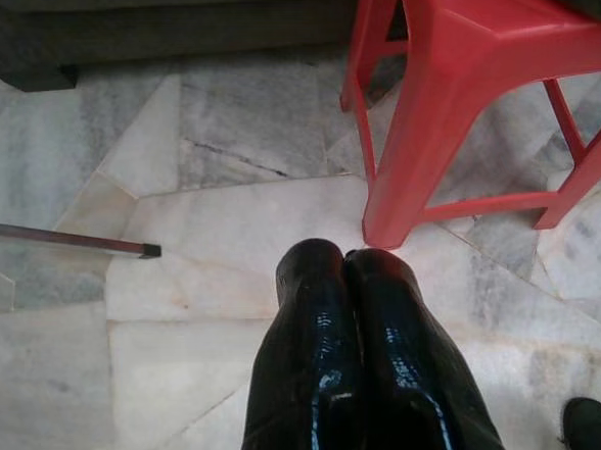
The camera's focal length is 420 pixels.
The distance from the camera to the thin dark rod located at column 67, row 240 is 0.629 m.
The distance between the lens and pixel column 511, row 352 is 0.641 m.
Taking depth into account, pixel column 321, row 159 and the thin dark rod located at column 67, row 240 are 0.446 m apart.
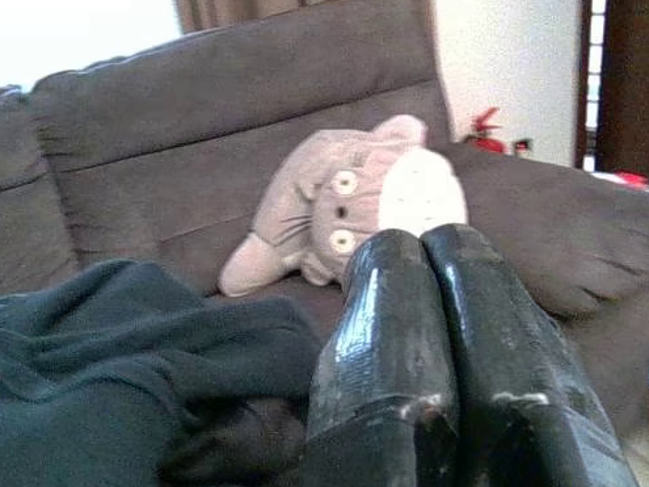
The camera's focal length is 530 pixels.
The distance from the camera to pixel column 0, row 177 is 0.956 m.
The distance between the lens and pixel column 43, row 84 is 1.023 m.
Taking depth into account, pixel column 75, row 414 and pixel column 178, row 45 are 1.095 m apart.
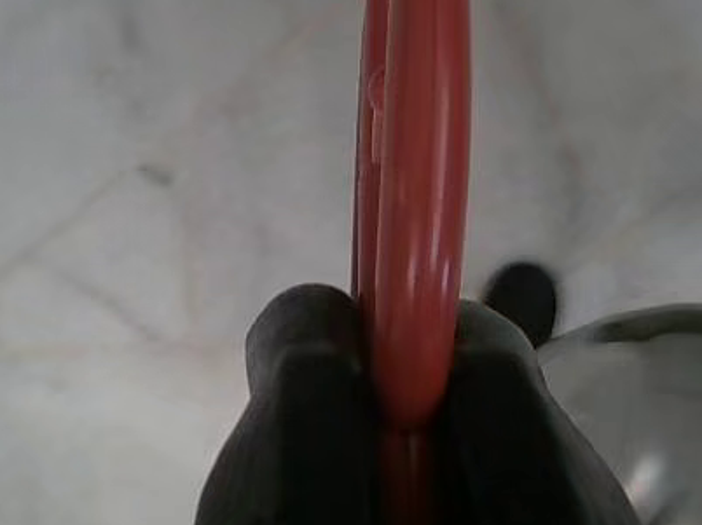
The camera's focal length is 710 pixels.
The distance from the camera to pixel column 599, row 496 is 0.062 m.
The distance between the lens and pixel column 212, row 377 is 0.661 m.
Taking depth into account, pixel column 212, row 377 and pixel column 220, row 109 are 0.249 m apart.
